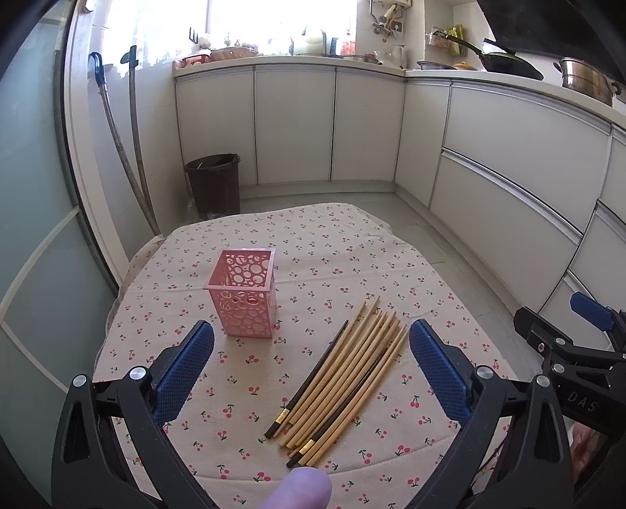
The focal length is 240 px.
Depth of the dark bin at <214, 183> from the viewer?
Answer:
The depth is 92.2 centimeters.
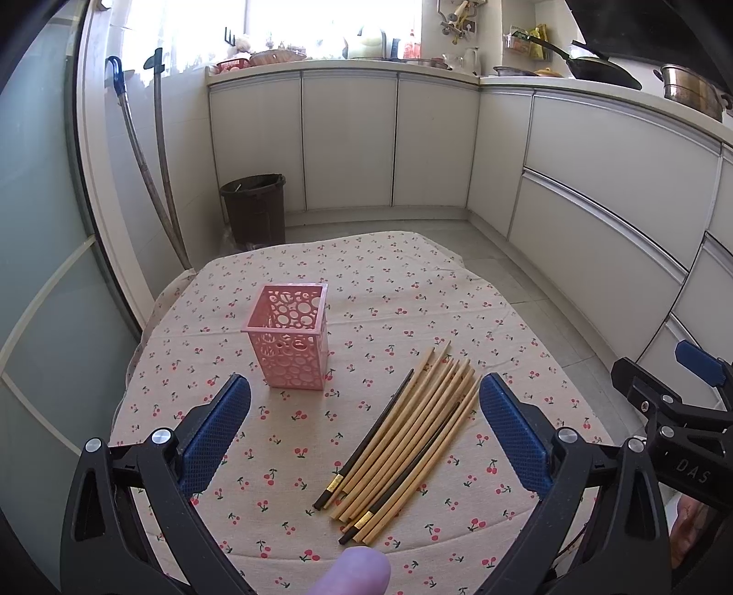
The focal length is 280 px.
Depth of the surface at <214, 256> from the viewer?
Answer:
The depth is 104.7 centimeters.
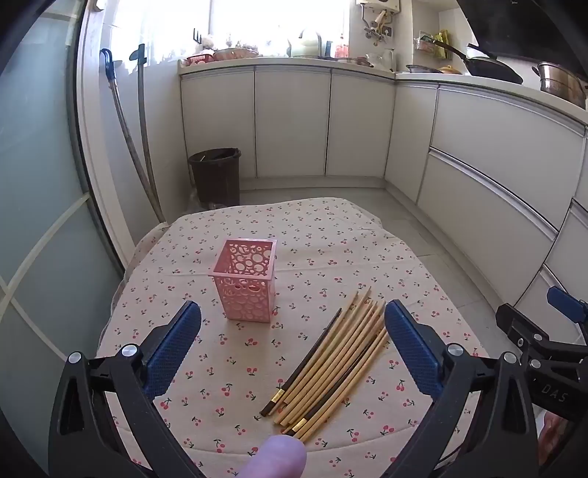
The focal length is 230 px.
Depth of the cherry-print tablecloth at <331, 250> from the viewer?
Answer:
The depth is 45.3 centimeters.
